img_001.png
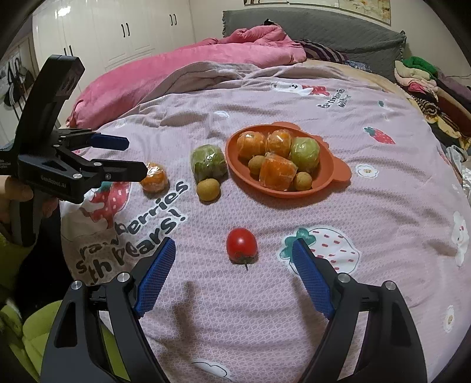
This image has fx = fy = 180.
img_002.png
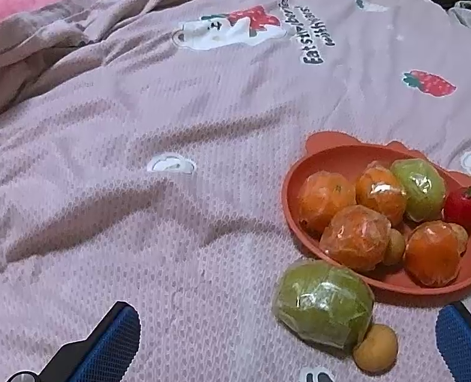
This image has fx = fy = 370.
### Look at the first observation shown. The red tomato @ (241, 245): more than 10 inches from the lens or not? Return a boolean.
False

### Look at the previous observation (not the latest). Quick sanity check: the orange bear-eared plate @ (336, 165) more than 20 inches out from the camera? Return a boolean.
False

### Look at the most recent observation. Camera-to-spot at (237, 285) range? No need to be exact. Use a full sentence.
The picture puts the spot at (237, 285) at a depth of 8 inches.

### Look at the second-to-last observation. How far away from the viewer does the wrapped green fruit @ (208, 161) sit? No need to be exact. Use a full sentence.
From where the picture was taken, the wrapped green fruit @ (208, 161) is about 8 inches away.

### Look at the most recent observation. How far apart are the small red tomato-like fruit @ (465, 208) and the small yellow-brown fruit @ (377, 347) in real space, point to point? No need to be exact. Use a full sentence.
Taking depth into account, the small red tomato-like fruit @ (465, 208) and the small yellow-brown fruit @ (377, 347) are 5 inches apart.

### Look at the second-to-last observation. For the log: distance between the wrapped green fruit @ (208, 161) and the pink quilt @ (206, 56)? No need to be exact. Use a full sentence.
The estimated distance from the pink quilt @ (206, 56) to the wrapped green fruit @ (208, 161) is 20 inches.

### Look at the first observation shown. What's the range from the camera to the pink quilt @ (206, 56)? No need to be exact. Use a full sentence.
The estimated depth of the pink quilt @ (206, 56) from the camera is 19 inches.

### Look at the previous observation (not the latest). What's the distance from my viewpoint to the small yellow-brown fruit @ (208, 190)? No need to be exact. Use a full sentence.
The camera sees the small yellow-brown fruit @ (208, 190) at a depth of 8 inches.

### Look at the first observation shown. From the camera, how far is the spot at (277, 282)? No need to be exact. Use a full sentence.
The estimated depth of the spot at (277, 282) from the camera is 5 inches.

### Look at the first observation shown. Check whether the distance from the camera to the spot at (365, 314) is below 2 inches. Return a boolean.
False

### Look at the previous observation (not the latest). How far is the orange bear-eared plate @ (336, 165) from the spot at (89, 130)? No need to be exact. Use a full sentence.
From the orange bear-eared plate @ (336, 165) to the spot at (89, 130) it is 12 inches.

